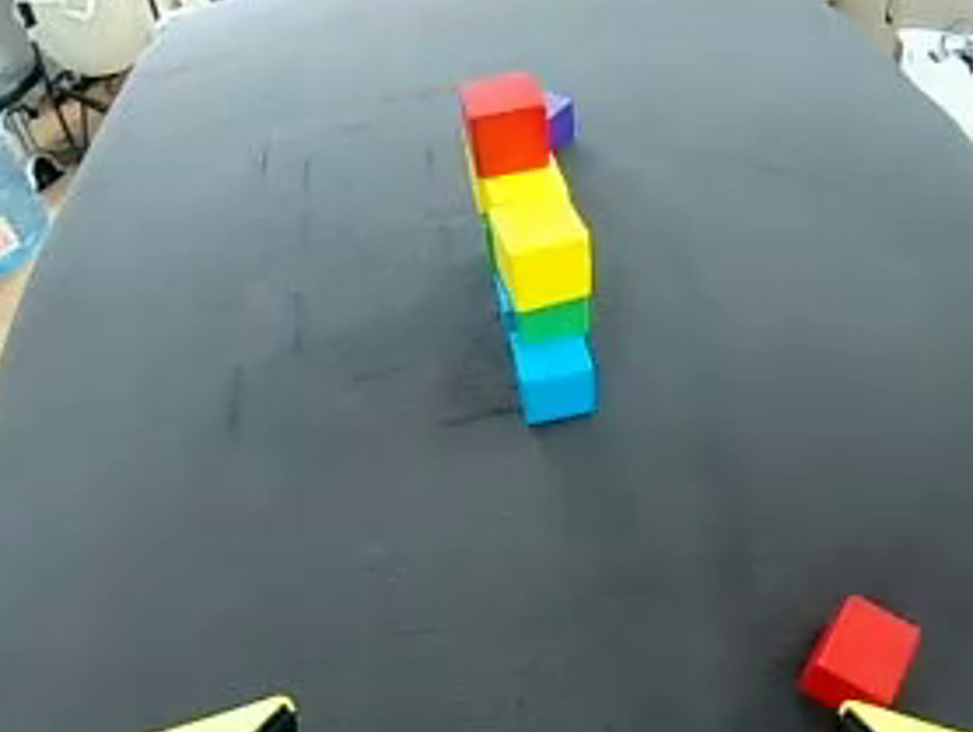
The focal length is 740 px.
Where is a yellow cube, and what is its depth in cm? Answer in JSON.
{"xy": [540, 243], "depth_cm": 25.7}
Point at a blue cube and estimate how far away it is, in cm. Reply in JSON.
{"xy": [554, 373], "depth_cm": 30.1}
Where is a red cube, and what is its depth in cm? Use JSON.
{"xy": [859, 663], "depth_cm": 22.7}
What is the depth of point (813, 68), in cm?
50.6
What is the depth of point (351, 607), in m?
0.277
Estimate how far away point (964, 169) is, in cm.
43.0
